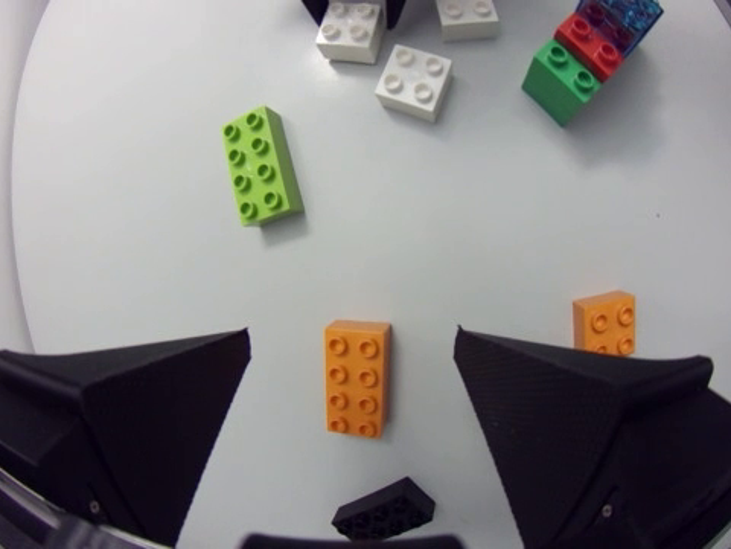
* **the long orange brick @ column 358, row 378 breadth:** 3.2 centimeters
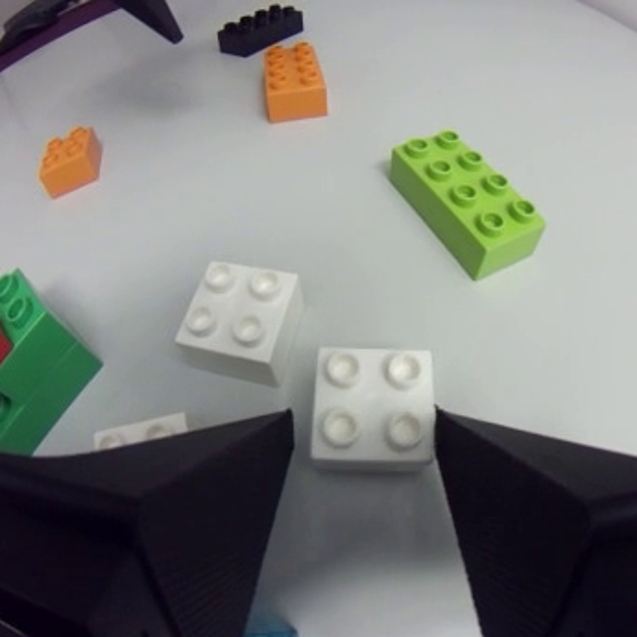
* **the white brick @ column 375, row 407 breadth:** 3.2 centimeters
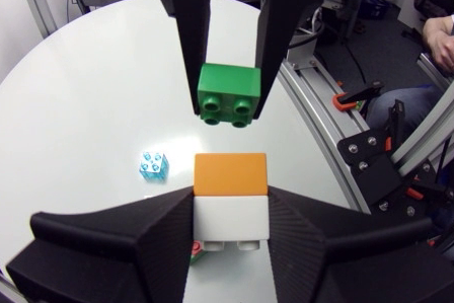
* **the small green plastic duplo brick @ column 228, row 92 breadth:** 3.0 centimeters
